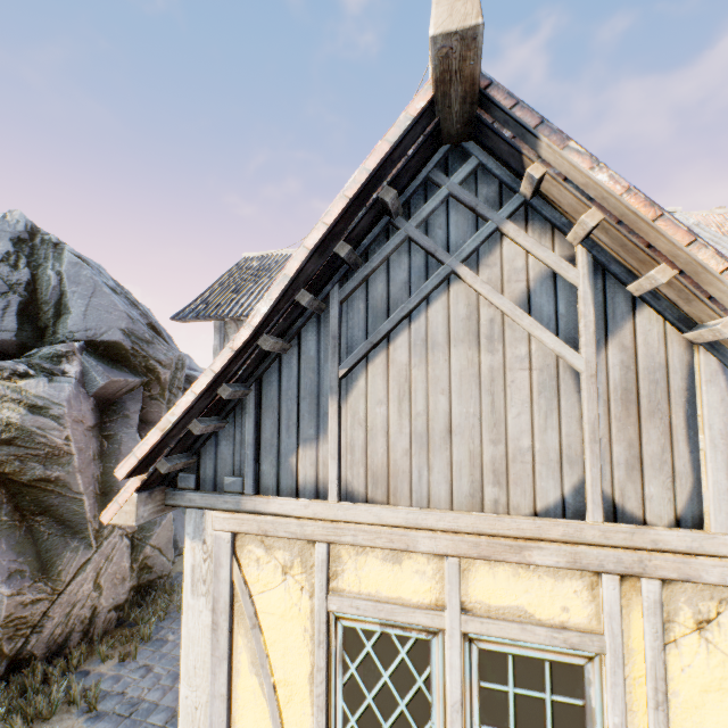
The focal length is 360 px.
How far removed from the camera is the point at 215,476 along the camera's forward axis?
2764 mm

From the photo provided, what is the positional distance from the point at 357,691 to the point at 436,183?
3.40 m

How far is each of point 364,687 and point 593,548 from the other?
170 cm

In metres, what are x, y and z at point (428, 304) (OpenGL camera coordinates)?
(0.43, 0.40, -2.46)

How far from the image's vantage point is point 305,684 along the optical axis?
2.46m

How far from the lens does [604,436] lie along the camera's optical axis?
2.15 metres

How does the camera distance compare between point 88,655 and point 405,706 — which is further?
point 88,655

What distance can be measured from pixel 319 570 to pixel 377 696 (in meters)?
0.85

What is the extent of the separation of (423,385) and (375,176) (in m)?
1.32

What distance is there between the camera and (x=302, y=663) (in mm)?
2477

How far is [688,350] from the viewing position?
81.7 inches

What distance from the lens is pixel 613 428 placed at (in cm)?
214

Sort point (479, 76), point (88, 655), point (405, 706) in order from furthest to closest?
point (88, 655) > point (405, 706) > point (479, 76)

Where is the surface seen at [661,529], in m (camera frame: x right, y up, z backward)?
(1.64, -0.91, -2.01)

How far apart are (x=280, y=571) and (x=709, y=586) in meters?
2.53

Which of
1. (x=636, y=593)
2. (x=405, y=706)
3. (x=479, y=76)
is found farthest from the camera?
(x=405, y=706)

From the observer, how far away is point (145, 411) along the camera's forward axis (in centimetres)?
748

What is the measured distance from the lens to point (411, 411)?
7.99ft

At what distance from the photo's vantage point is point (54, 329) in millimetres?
6270

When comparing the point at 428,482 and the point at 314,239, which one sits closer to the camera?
the point at 314,239

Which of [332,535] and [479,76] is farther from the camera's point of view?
[332,535]

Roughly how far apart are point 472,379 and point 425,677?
189cm

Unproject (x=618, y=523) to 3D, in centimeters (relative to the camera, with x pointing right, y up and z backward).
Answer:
(147, -92, -210)
